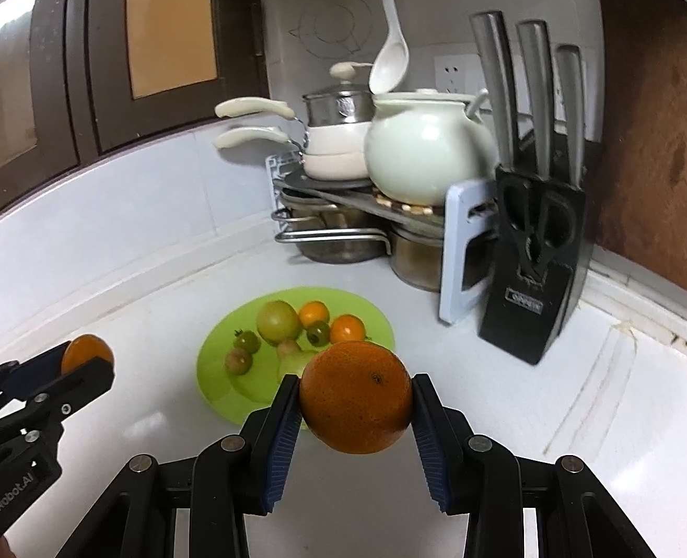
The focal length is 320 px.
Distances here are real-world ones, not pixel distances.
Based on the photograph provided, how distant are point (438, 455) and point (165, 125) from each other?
63.4 centimetres

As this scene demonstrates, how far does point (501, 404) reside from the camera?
0.864 ft

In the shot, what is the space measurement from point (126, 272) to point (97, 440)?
1.040 ft

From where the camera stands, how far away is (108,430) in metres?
0.260

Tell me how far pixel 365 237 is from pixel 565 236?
281mm

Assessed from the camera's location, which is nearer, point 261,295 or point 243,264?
point 261,295

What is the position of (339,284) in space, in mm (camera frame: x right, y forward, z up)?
(-6, 472, -8)

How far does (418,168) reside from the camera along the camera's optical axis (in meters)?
0.310

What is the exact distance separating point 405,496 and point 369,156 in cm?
34.6

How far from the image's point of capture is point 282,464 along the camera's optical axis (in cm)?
8.0

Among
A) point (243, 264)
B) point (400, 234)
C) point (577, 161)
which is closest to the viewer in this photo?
point (577, 161)

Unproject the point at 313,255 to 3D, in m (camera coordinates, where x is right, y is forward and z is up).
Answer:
(-0.049, 0.530, 0.038)

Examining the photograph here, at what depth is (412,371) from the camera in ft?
1.035

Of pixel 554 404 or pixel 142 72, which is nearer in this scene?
pixel 554 404

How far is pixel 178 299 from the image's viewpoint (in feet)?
1.573

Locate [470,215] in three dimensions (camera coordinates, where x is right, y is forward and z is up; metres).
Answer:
(0.138, 0.327, 0.070)

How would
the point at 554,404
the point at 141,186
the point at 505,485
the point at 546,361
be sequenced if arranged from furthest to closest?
the point at 141,186
the point at 546,361
the point at 554,404
the point at 505,485

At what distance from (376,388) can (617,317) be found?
44.0cm

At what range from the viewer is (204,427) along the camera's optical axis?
0.272m

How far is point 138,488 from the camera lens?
0.052m

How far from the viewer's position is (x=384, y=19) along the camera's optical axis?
0.399m

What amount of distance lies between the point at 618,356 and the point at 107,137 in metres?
0.845

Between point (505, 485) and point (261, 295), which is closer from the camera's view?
point (505, 485)
